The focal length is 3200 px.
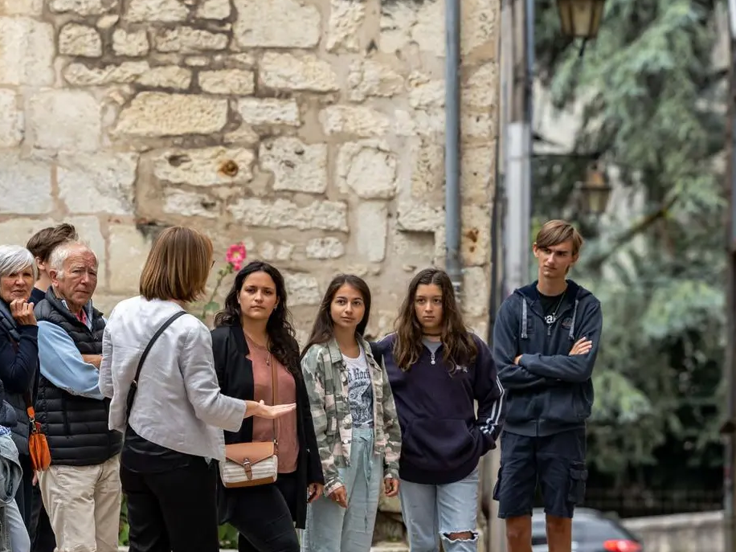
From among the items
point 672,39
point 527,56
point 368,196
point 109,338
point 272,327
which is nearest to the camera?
point 109,338

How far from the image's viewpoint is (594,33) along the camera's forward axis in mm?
25844

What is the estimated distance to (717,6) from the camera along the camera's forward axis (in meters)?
50.6

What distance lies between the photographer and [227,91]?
1788cm

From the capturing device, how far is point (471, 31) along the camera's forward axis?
705 inches

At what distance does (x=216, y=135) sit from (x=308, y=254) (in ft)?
2.76

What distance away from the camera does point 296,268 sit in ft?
58.9

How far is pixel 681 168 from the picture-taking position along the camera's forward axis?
49.7 m

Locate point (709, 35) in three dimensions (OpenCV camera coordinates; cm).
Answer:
(534, -375, 4995)

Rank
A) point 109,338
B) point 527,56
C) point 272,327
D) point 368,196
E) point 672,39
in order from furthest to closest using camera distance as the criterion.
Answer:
point 672,39, point 527,56, point 368,196, point 272,327, point 109,338

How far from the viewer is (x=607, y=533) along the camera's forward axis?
4023cm

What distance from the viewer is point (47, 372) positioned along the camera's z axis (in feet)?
42.3

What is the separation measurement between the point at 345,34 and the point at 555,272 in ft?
11.9

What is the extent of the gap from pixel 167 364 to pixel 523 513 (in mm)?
4174

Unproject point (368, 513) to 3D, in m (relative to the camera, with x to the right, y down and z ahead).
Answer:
(0.00, 1.07, 14.39)

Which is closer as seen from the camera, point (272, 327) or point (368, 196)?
point (272, 327)

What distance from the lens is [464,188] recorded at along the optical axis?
58.7 ft

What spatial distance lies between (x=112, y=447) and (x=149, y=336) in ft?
7.46

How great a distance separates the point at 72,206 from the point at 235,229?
917mm

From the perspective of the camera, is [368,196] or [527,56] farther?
[527,56]

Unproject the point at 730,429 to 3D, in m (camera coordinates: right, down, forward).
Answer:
(3.98, 1.69, 35.08)

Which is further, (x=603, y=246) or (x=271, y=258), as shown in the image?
(x=603, y=246)

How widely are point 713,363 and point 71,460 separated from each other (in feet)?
123
